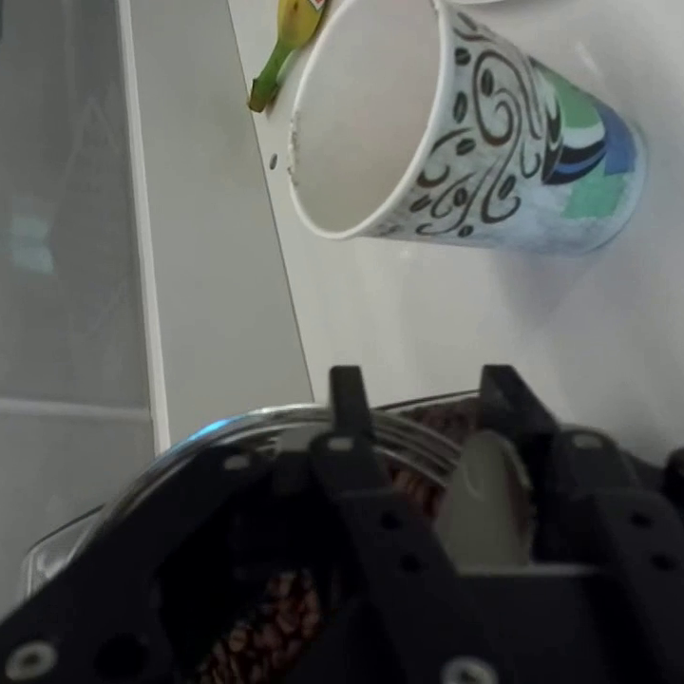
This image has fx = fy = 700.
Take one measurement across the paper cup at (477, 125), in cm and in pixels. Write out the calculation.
Real size ≈ 13.0 cm
Endpoints: (293, 113), (640, 136)
Size in pixels = √((640 - 293)² + (136 - 113)²) = 348 px
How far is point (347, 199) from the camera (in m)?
0.252
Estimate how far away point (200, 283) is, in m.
0.442
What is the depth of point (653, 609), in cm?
7.7
